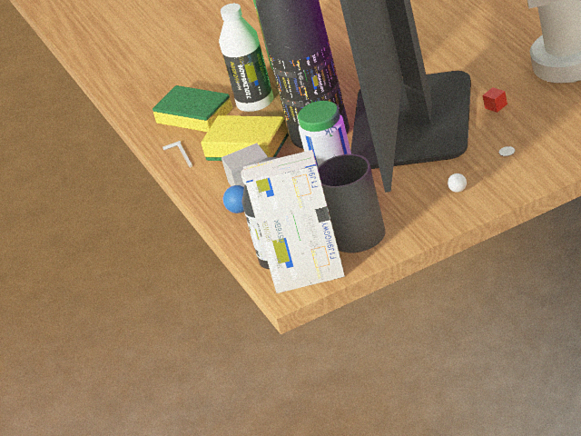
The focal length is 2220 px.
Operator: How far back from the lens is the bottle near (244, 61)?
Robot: 3.31 metres
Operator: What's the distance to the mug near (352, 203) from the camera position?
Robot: 2.96 metres
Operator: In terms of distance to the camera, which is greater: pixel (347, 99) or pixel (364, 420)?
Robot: pixel (364, 420)
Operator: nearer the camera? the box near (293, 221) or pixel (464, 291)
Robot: the box near (293, 221)
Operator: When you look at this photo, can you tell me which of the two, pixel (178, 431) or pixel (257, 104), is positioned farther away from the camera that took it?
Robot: pixel (178, 431)
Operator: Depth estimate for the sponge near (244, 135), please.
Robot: 3.24 metres
